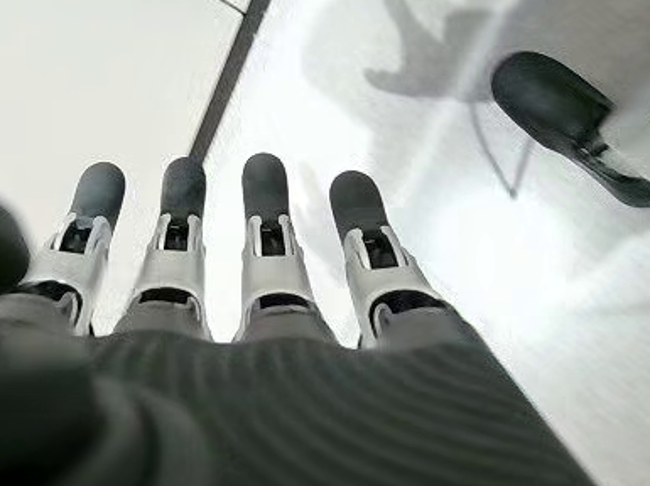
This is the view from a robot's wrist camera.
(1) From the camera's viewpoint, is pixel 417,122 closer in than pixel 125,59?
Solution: no
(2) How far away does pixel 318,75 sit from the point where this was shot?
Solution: 55.6 cm
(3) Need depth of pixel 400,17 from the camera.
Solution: 53.2 cm
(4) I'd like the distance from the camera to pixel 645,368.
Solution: 54.2 cm
